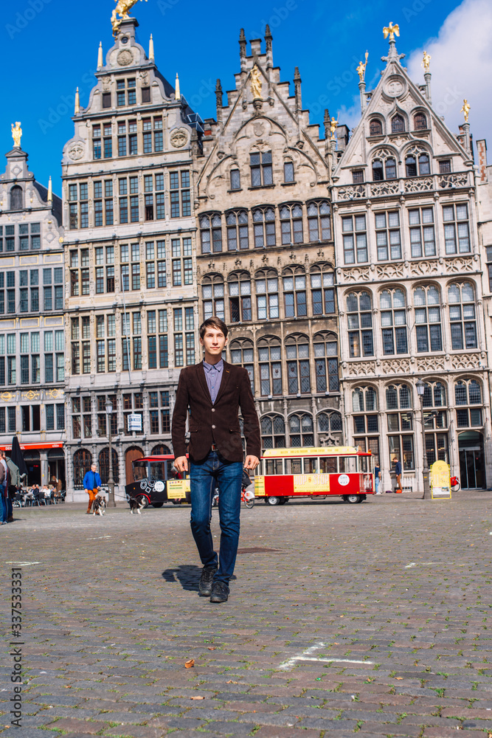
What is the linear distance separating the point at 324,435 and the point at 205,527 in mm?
32226

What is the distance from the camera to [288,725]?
3492mm

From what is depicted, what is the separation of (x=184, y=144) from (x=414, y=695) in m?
41.7

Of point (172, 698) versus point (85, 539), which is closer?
point (172, 698)

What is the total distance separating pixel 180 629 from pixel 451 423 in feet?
108

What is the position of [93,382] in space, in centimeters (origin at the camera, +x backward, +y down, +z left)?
(-4256, 76, 855)

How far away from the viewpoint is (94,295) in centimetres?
4322

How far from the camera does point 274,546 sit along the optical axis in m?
11.6

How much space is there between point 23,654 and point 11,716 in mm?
1245

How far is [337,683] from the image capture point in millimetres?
4105

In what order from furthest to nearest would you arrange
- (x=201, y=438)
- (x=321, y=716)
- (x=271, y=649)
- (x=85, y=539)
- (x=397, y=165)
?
(x=397, y=165), (x=85, y=539), (x=201, y=438), (x=271, y=649), (x=321, y=716)

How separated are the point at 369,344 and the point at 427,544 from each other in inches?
1108

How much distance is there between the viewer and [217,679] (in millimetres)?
4223

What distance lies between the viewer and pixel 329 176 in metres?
40.3

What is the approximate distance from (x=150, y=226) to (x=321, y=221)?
31.7ft

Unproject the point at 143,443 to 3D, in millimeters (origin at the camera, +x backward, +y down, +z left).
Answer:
(-41156, 4015, 5553)

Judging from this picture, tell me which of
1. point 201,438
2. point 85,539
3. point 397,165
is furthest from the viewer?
point 397,165

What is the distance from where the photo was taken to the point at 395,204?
128 ft

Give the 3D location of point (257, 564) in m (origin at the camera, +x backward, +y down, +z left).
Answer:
(-9.30, 2.39, -0.14)

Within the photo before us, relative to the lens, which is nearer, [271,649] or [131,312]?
[271,649]

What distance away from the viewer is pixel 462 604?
629cm

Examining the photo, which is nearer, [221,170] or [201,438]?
[201,438]

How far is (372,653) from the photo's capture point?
15.5 ft
